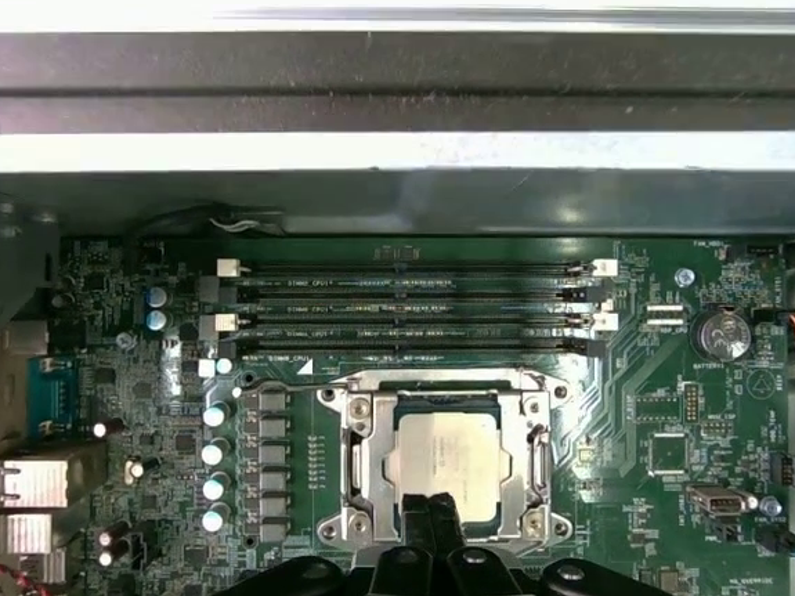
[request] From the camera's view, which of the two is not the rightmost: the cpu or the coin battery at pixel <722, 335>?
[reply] the cpu
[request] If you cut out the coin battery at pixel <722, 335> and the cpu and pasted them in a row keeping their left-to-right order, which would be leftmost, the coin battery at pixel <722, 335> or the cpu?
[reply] the cpu
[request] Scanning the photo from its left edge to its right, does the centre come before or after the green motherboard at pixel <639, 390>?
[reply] before
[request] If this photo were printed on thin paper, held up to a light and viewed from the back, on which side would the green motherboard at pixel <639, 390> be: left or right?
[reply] left
